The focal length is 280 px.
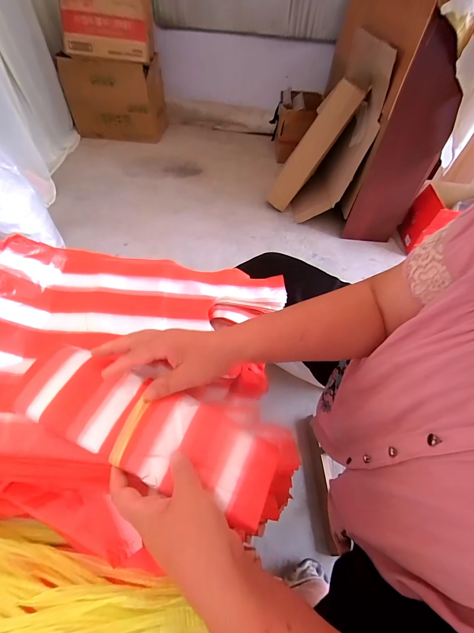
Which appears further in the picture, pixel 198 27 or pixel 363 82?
pixel 198 27

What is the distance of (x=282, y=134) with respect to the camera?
1.746 meters

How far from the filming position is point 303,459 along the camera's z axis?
0.841 meters

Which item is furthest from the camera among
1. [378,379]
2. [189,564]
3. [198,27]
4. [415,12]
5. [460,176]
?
[198,27]

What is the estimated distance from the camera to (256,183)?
5.665 ft

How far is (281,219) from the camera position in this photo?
58.99 inches

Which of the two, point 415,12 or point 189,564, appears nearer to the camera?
point 189,564

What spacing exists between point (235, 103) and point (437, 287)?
2.388 meters

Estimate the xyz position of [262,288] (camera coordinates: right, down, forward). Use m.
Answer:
(0.044, -0.050, 0.494)

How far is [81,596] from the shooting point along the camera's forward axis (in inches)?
10.64

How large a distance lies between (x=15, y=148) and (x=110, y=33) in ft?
2.659

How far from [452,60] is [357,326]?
1.089 m

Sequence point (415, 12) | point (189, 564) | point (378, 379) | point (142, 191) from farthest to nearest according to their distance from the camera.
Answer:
point (142, 191) → point (415, 12) → point (378, 379) → point (189, 564)

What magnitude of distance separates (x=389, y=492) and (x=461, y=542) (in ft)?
0.296

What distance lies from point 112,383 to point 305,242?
4.172 feet

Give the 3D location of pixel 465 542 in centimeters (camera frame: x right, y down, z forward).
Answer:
(17.5, 17.3, 21.6)

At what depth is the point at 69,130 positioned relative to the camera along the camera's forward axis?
185.4 cm

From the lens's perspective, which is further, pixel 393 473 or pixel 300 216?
pixel 300 216

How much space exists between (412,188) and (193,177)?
47.48 inches

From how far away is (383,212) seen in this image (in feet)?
4.343

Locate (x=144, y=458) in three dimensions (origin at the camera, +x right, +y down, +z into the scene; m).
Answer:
(-0.097, 0.148, 0.295)

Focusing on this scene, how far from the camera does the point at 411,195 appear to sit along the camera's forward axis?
1.257 m

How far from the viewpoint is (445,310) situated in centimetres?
25.7
